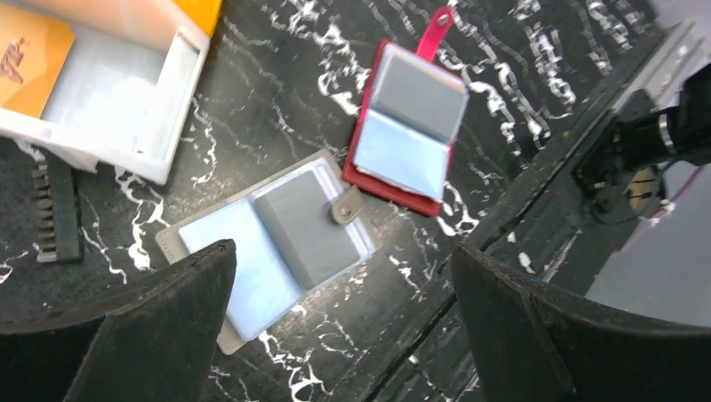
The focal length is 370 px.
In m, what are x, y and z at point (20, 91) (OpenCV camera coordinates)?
(-0.236, -0.077, 0.250)

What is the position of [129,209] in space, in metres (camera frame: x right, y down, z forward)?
(-0.171, 0.007, 0.270)

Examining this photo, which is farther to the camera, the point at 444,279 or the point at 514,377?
the point at 444,279

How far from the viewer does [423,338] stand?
34.3 centimetres

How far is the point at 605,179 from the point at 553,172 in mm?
79

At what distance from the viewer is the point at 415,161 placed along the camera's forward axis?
34.9cm

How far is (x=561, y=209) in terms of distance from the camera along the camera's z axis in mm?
430

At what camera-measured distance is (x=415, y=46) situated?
391mm

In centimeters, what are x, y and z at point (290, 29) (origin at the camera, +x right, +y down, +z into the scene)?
(-6.1, -16.1, 34.1)

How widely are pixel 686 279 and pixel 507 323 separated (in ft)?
1.858

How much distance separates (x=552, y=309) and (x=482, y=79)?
0.389 metres

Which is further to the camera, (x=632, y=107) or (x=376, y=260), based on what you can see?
(x=632, y=107)

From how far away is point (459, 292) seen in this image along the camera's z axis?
0.137 m

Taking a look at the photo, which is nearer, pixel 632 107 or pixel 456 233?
pixel 456 233

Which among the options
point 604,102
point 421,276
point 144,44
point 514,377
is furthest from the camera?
point 604,102

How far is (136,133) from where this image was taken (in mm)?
278

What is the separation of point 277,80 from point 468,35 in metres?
0.234

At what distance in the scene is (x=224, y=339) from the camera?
264 mm

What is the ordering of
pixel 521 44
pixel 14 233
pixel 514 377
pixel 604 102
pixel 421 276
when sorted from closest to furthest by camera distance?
pixel 514 377 → pixel 14 233 → pixel 421 276 → pixel 521 44 → pixel 604 102

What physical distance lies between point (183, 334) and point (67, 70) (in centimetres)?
27.3

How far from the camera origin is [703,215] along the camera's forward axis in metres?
0.526

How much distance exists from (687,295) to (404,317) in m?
0.423

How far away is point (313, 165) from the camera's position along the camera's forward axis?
1.011 ft
